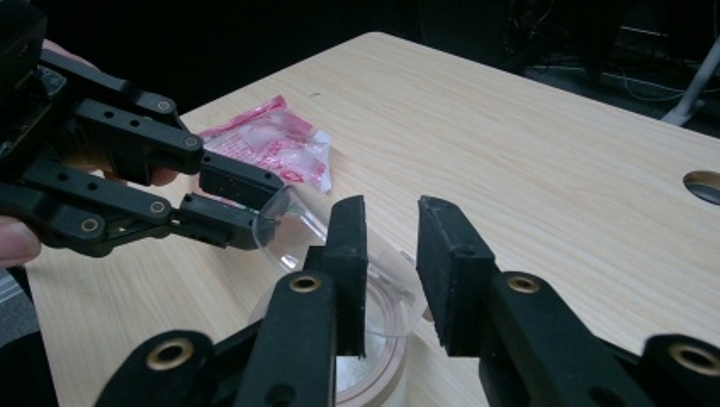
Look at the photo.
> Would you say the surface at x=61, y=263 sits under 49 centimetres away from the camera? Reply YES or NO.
YES
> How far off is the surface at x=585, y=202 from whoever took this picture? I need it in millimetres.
341
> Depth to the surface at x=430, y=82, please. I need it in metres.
0.524
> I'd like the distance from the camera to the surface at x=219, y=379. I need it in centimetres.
6.1
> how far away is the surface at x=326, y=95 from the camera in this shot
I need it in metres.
0.525
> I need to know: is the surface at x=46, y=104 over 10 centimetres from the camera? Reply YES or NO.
YES
